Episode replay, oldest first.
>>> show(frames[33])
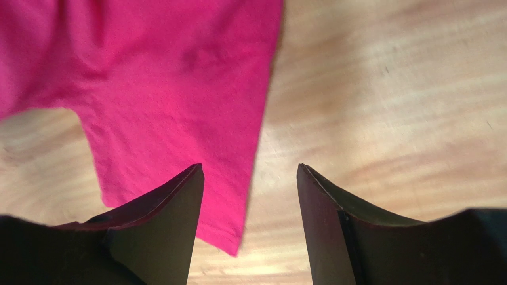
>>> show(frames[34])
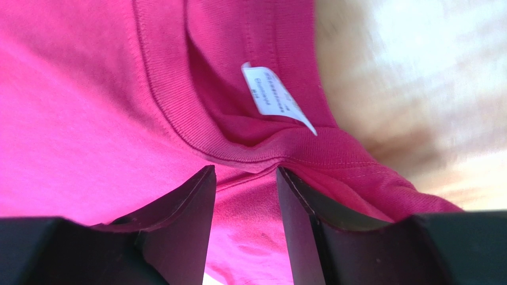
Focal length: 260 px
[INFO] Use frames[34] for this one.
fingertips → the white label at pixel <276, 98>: 2 inches
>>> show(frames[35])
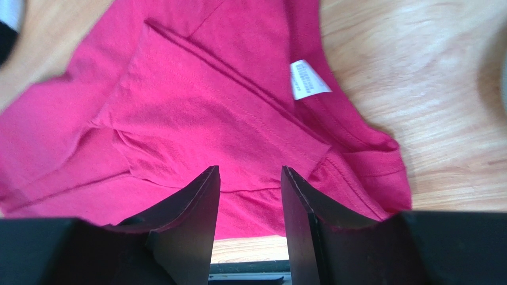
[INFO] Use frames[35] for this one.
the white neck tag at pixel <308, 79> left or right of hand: right
